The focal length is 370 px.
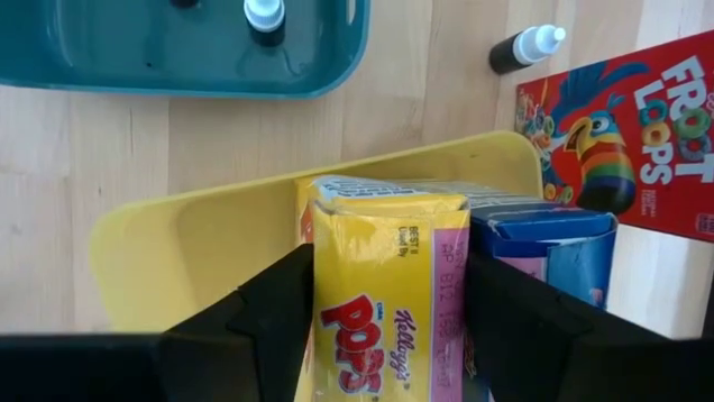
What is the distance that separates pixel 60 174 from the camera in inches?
7.28

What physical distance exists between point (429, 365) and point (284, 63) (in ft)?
0.543

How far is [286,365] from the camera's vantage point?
7.6 cm

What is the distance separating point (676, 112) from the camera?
13.3 centimetres

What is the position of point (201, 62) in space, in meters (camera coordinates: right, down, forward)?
(-0.080, -0.072, 0.187)

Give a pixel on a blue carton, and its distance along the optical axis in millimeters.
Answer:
(555, 252), 91 millimeters

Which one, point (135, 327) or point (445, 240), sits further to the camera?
point (135, 327)

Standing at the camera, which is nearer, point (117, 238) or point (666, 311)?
point (117, 238)

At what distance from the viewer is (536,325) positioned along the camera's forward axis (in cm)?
6.7

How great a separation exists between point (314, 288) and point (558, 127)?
16.5cm

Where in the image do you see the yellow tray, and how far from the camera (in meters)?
(190, 252), 0.202 meters

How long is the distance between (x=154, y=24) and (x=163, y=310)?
0.500 feet

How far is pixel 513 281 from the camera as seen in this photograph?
0.080 m

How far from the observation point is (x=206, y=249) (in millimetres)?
204

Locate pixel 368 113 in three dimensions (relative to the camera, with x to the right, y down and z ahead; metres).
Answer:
(0.007, -0.050, 0.210)

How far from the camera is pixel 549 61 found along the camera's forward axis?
0.740 ft

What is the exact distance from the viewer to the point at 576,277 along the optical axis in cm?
9.3

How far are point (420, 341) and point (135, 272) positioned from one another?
177 mm
